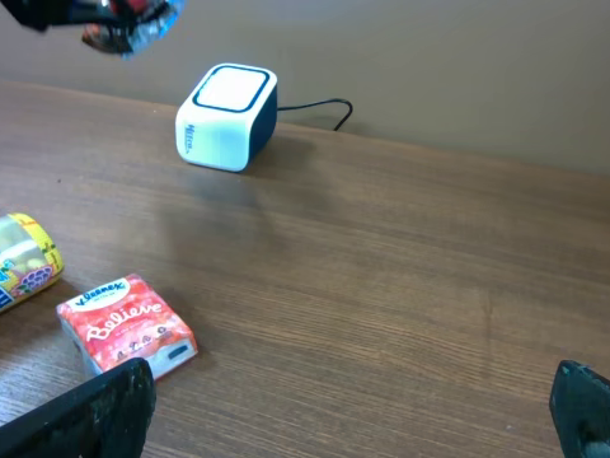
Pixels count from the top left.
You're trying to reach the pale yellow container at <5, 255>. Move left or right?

Left, judging by the image.

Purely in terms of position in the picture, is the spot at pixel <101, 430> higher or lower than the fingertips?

In the picture, the spot at pixel <101, 430> appears lower than the fingertips.

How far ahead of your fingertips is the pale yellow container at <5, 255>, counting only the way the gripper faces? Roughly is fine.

Still 6 inches.

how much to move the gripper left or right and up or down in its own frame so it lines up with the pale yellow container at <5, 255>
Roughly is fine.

It's 9 inches to the left and 2 inches down.

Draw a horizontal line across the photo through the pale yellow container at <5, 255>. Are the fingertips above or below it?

In the photo, the fingertips are below the pale yellow container at <5, 255>.

